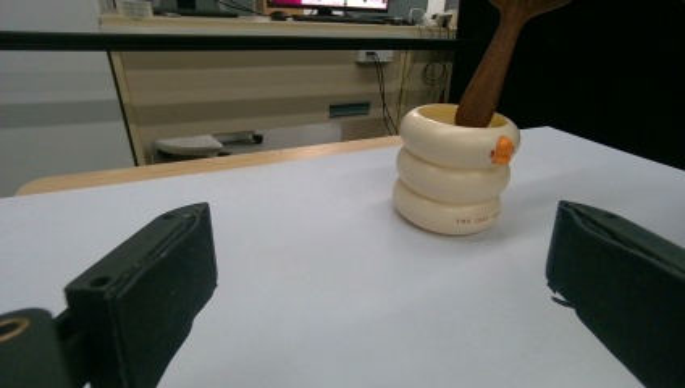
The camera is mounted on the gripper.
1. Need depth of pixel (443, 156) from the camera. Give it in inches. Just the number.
11.1
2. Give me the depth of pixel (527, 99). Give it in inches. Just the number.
45.5
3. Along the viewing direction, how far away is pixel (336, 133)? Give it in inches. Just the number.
93.1
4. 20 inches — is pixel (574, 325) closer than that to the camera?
Yep
